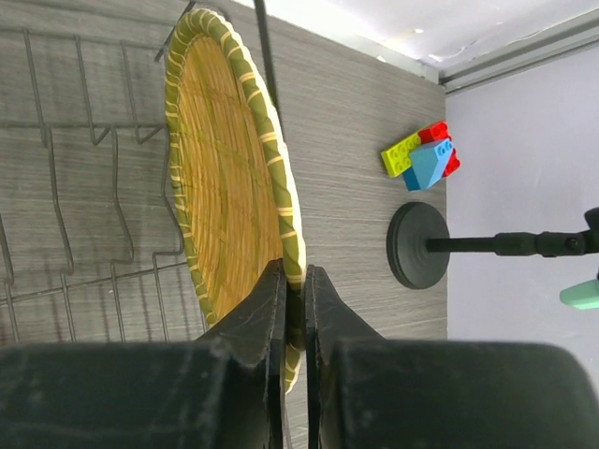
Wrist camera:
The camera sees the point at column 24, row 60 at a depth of 28 cm.
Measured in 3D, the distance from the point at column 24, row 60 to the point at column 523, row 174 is 54 cm.
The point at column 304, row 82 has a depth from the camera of 42 cm.
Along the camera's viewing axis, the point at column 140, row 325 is 32 cm out.
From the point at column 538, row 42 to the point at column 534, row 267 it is 28 cm.
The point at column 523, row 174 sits 52 cm from the camera.
